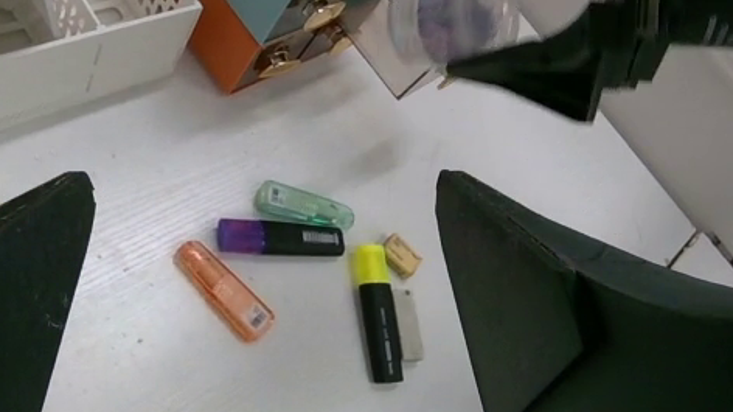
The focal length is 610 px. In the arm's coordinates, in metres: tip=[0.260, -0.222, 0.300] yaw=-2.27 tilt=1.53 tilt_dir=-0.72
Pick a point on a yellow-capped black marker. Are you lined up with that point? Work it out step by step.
Yellow-capped black marker: pixel (378, 311)
Going straight down, the gripper lands at: (83, 406)
Error right in the image ≈ 0.206 m
Error up in the image ≈ 0.079 m
Image right, in the arm's axes = (cos(yaw), sin(yaw)) = (cos(-2.27), sin(-2.27)) = (-0.644, -0.765)
Image up, in the arm's axes = (-sin(yaw), cos(yaw)) = (0.765, -0.644)
Move = error right × image right + error up × image up = 0.206 × (-0.644, -0.765) + 0.079 × (0.765, -0.644) = (-0.072, -0.208) m
Target = tip + move = (0.260, -0.222) + (-0.072, -0.208) = (0.188, -0.430) m
Distance to move = √((-0.072)² + (-0.208)²) = 0.220 m
Lined up (within 0.02 m)? 0.220 ≥ 0.02, so no
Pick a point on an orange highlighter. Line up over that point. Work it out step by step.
Orange highlighter: pixel (229, 296)
Going straight down, the gripper lands at: (83, 406)
Error right in the image ≈ 0.085 m
Error up in the image ≈ 0.076 m
Image right, in the arm's axes = (cos(yaw), sin(yaw)) = (cos(-2.27), sin(-2.27)) = (-0.644, -0.765)
Image up, in the arm's axes = (-sin(yaw), cos(yaw)) = (0.765, -0.644)
Move = error right × image right + error up × image up = 0.085 × (-0.644, -0.765) + 0.076 × (0.765, -0.644) = (0.003, -0.114) m
Target = tip + move = (0.260, -0.222) + (0.003, -0.114) = (0.263, -0.336) m
Distance to move = √(0.003² + (-0.114)²) = 0.114 m
Already lined up (within 0.02 m)? 0.114 ≥ 0.02, so no
